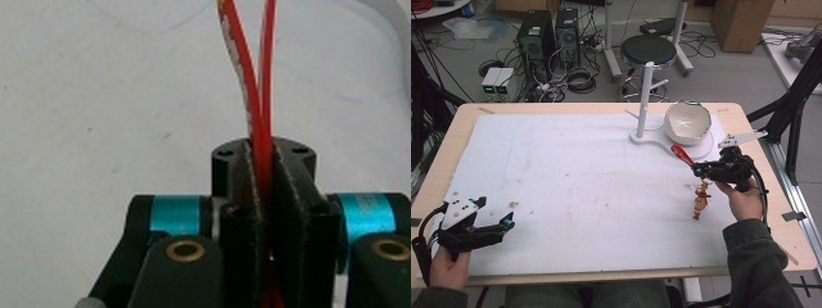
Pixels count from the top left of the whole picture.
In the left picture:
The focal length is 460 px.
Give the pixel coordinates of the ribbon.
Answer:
[246,36]

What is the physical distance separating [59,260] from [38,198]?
37mm

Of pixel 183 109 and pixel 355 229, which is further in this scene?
pixel 183 109

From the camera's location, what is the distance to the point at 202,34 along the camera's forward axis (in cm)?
27.7

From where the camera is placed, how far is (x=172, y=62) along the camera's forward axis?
26.8cm

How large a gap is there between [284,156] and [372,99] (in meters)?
0.16

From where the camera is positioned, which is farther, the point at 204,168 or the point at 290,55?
the point at 290,55

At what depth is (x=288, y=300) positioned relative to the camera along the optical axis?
0.09 meters

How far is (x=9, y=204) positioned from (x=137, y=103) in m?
0.09

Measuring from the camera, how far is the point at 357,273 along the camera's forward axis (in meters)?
0.07

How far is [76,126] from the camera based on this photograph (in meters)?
0.25

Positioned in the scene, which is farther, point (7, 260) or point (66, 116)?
point (66, 116)

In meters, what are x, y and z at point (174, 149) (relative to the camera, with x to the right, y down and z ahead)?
(-0.016, -0.002, 0.236)

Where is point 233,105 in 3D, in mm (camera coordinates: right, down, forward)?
(15, -26, 246)

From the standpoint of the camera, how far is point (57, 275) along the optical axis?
0.21 meters

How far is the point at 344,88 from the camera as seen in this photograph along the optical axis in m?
0.24

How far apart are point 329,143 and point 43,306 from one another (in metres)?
0.15

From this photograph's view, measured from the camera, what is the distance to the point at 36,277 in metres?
0.21
